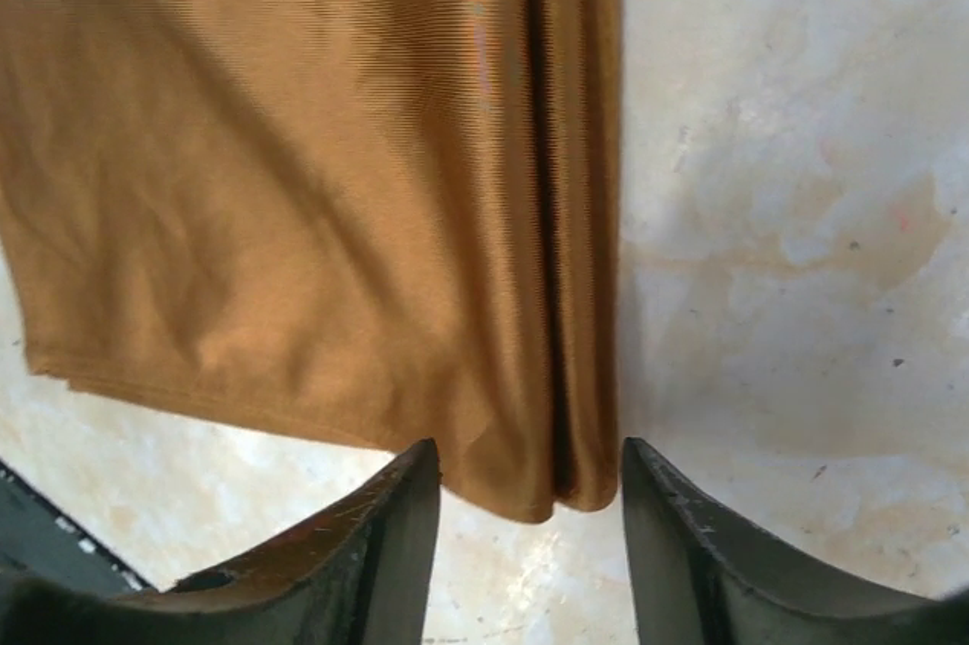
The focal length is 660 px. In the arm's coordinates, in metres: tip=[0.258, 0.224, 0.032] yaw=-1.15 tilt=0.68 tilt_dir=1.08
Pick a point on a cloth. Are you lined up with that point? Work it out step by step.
Cloth: pixel (297, 171)
Going straight down, the gripper lands at: (554, 428)
Gap right in the picture ≈ -0.075 m
Gap up in the picture ≈ 0.057 m
Picture right, in the arm's axes = (cos(yaw), sin(yaw)) = (cos(-1.15), sin(-1.15)) = (0.408, -0.913)
Picture up, in the arm's axes = (-sin(yaw), cos(yaw)) = (0.913, 0.408)
Move = gap right × picture right + gap up × picture up = -0.075 × (0.408, -0.913) + 0.057 × (0.913, 0.408) = (0.021, 0.092) m
Target = tip + move = (0.258, 0.224) + (0.021, 0.092) = (0.279, 0.316) m
Length of the move = √(0.021² + 0.092²) = 0.094 m
Lined up (within 0.02 m)? 0.094 ≥ 0.02, so no
